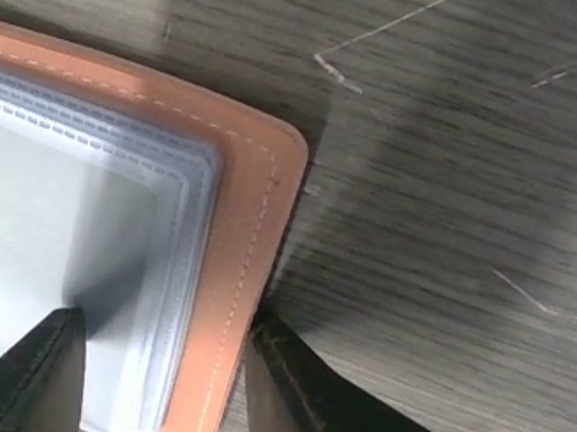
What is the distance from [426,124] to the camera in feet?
0.35

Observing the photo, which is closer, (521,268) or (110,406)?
(521,268)

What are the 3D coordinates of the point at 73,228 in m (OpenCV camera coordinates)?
(-0.037, 0.002, 0.126)

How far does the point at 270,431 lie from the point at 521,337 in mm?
47

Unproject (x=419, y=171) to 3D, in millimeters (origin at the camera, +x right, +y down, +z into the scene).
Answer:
(18, -6, 113)

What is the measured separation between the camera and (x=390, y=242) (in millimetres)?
124

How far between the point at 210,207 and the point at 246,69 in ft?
0.07

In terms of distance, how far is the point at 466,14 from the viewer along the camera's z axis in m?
0.10

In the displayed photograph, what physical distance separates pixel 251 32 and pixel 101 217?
0.132ft

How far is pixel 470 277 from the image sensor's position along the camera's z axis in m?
0.12

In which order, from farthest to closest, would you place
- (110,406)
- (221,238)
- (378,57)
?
(110,406), (221,238), (378,57)

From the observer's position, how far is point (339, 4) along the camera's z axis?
9.8 cm

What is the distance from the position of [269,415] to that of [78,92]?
55mm

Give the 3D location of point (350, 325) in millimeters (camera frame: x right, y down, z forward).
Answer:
(11, 20, 142)

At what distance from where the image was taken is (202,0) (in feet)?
0.34

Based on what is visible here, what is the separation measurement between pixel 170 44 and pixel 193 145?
15mm

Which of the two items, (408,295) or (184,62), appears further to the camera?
(408,295)

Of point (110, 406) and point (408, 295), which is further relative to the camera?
point (110, 406)

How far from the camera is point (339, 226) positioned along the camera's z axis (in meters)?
0.12

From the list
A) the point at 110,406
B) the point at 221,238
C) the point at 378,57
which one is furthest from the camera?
the point at 110,406

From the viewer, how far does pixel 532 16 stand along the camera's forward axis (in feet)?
0.30

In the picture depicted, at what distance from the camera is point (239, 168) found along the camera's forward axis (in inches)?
4.46

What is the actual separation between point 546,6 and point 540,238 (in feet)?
0.12
